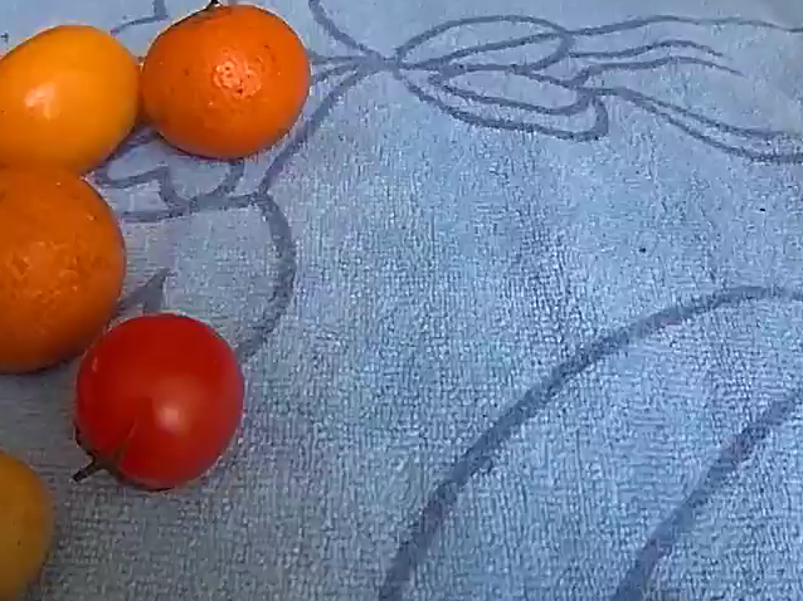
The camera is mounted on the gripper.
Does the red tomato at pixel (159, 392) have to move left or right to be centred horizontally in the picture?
Right

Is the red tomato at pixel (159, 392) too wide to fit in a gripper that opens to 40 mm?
No

